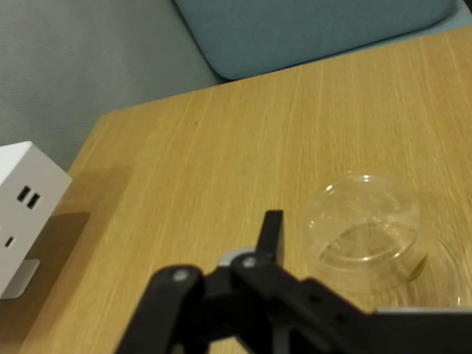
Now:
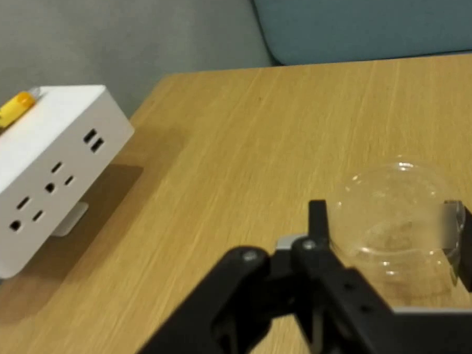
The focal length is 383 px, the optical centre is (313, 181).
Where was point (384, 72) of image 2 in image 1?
[308, 76]
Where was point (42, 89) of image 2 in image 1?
out of view
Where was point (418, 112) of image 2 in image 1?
[343, 109]
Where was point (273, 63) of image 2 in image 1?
[217, 79]
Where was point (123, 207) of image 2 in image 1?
[75, 255]
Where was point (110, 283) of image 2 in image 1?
[71, 333]
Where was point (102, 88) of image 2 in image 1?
[28, 144]
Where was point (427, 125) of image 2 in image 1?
[353, 119]
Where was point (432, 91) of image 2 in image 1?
[353, 86]
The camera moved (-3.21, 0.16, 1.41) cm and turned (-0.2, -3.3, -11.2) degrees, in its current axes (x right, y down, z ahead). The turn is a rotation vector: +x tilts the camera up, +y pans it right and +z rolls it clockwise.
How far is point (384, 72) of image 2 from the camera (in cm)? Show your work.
Match in image 1: (308, 76)
Lens distortion: small
With the camera's turn undone = (308, 76) rotated by (0.2, 3.3, 11.2) degrees = (351, 77)
Shift in x = 351 - 384 = -33 px
Pixels from centre = 351 - 313 = 38 px
Depth = (focal length * move right - pixels from centre * move ahead) / shift = (383 * (-3.21) - 38 * 1.41) / (-33) = (-1229.43 - 53.58) / (-33) = -1283.01 / (-33) = 38.9 cm
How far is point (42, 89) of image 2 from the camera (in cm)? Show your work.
Match in image 1: out of view, so can't triangulate
Depth ≈ 30.8 cm
